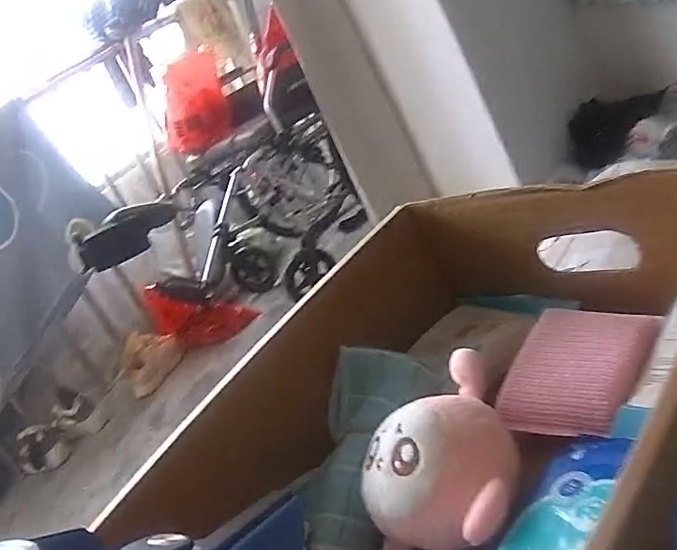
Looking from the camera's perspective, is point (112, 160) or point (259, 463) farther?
point (112, 160)

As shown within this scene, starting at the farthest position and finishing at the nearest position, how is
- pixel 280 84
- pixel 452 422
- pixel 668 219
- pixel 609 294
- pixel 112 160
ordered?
1. pixel 112 160
2. pixel 280 84
3. pixel 609 294
4. pixel 668 219
5. pixel 452 422

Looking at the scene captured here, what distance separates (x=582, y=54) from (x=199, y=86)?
3.880ft

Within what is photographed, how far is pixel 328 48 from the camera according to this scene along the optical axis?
5.730 ft

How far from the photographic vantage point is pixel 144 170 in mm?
2581

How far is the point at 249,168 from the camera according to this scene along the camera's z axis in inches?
79.38

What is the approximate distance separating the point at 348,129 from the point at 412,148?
0.185m

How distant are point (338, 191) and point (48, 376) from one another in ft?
3.807

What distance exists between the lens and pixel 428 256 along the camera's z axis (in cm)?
57.8

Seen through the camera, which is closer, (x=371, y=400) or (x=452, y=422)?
(x=452, y=422)

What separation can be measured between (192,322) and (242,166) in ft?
1.899

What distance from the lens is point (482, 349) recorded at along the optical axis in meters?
0.507

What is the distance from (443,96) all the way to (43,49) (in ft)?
5.444

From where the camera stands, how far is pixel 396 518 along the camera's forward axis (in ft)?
1.171

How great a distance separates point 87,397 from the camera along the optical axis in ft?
7.348

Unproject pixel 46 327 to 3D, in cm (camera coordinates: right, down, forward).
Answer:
(-100.6, 15.4, 226.4)

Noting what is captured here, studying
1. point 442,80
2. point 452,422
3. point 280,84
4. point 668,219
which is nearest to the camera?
point 452,422

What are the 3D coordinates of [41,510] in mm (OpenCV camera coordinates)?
(-929, 670, 1926)

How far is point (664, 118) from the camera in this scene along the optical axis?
66.45 inches

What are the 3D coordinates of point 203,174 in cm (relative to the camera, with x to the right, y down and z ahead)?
(-44.5, -32.6, 225.5)

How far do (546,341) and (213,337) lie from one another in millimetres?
1914

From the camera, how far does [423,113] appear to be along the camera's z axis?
1.782 meters

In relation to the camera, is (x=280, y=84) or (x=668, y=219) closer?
(x=668, y=219)
